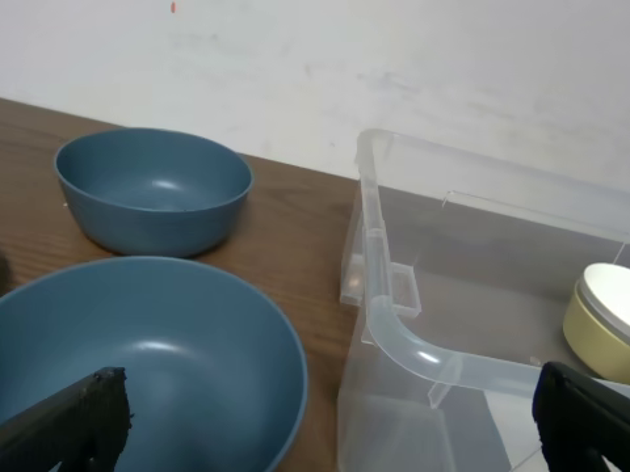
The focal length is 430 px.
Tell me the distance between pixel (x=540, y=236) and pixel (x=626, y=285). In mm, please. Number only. 84
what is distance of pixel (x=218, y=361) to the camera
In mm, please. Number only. 284
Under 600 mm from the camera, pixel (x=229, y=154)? yes
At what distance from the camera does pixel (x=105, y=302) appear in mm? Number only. 271
